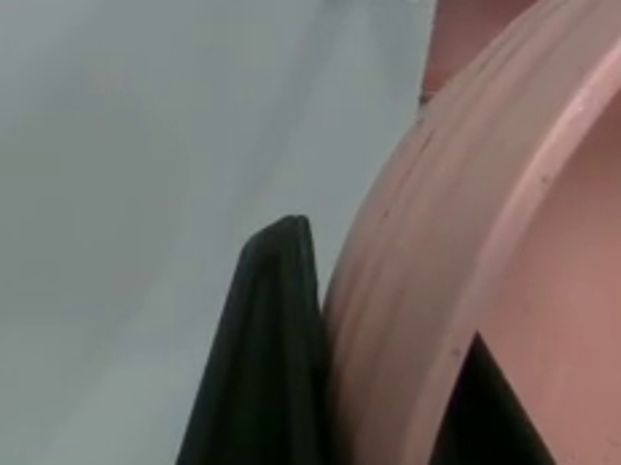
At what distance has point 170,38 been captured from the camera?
0.589 ft

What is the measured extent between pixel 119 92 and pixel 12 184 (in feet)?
0.09

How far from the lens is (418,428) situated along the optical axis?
8.2 cm

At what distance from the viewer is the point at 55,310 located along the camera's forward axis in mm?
199

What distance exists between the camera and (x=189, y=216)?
0.725 ft

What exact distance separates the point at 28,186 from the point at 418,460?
0.11 metres

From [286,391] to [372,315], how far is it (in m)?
0.01

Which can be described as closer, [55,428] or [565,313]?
[565,313]

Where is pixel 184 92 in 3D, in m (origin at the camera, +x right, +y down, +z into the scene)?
(-0.028, -0.030, 0.193)

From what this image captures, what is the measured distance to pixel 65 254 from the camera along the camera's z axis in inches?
7.54

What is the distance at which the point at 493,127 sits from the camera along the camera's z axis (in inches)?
3.64

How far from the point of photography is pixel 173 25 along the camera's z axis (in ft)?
0.58

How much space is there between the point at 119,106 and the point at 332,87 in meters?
0.08

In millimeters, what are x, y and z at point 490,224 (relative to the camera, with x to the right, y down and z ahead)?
(16, -1, 82)

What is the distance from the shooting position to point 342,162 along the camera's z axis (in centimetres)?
27.7

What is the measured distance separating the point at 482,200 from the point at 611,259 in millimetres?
85

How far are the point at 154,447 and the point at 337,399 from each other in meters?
0.20

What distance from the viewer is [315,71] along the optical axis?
233 mm

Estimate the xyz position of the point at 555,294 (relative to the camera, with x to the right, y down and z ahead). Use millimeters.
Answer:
(43, 11, 158)
